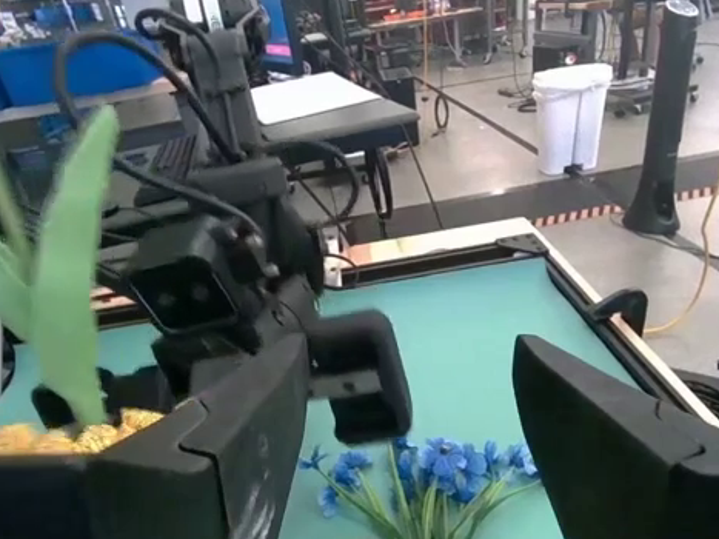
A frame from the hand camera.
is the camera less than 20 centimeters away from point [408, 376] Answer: No.
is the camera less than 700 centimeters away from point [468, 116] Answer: Yes.
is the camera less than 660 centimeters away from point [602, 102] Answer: Yes.
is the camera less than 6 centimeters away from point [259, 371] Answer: No.
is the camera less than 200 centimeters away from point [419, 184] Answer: No.
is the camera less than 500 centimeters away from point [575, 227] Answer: Yes.
